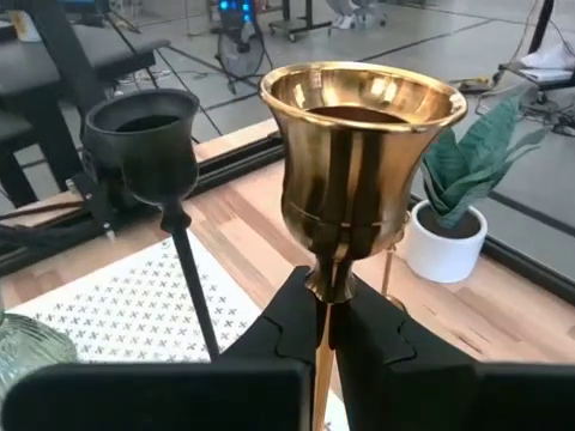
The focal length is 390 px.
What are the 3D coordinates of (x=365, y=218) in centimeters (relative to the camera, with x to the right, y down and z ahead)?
(1.6, 0.1, 7.7)

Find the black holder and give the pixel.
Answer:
[143,132]

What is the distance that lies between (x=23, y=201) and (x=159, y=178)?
1.638 metres

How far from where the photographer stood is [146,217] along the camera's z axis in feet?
2.213

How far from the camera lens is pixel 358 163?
0.071m

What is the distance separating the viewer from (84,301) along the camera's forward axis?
0.329 metres

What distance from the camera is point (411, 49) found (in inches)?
170.44

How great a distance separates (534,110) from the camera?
9.742 ft

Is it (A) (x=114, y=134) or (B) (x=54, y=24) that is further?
(B) (x=54, y=24)

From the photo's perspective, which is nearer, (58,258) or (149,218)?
(58,258)

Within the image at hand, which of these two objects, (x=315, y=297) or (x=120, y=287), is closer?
(x=315, y=297)

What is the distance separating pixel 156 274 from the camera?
34.9 centimetres

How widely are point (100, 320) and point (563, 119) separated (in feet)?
11.200

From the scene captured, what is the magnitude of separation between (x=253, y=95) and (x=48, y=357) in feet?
11.501

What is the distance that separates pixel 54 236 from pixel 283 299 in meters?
0.639

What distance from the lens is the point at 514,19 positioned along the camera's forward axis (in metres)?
4.843

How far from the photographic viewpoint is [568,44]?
10.541 feet

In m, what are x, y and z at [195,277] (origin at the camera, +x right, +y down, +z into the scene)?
(-0.039, 0.026, 0.165)
